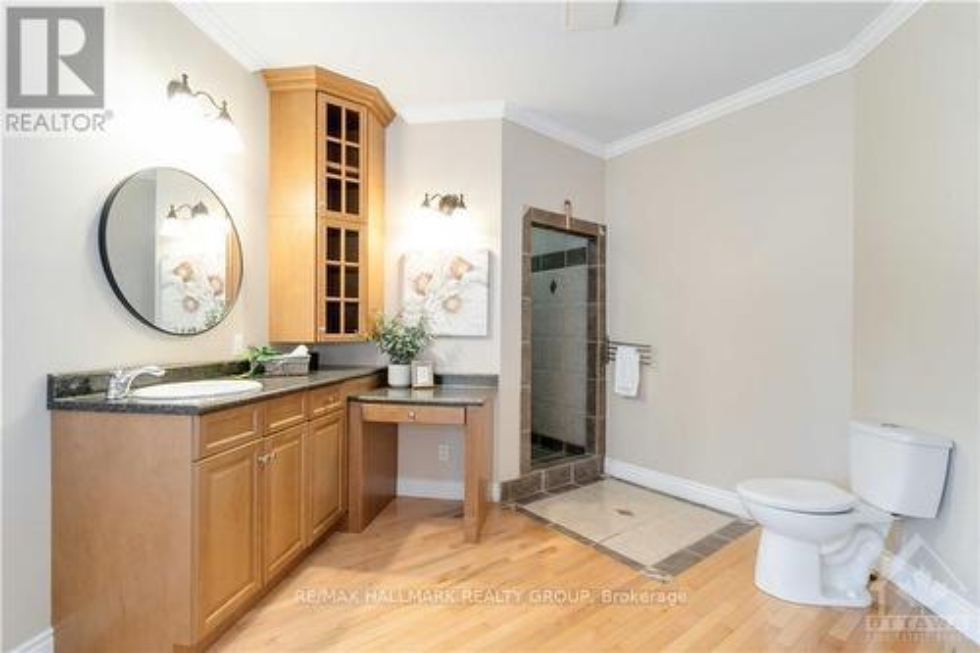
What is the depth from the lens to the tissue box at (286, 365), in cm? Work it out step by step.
Edges: (263, 365), (310, 364)
Real span across the line of sight ≈ 26.2 cm
Span in pixels = √((310 − 263)² + (365 − 364)²) = 47 px
Focal length ≈ 450 px
Depth = focal length × real span ÷ span in pixels = 450 × 26.2 ÷ 47 = 250.9 cm
